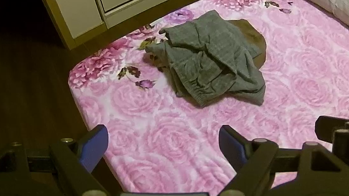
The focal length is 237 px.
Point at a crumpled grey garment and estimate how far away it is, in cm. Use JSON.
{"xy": [215, 66], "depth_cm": 56.9}
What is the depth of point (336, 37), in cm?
69.9
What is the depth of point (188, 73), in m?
0.577
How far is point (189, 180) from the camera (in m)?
0.448
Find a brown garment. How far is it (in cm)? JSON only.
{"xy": [253, 38], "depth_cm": 69.5}
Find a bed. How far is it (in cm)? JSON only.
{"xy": [325, 98], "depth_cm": 55.1}
